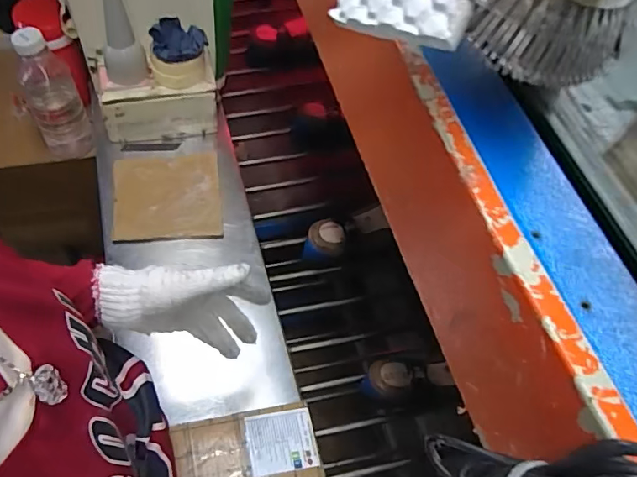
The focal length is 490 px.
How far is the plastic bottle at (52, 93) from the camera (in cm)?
88.2
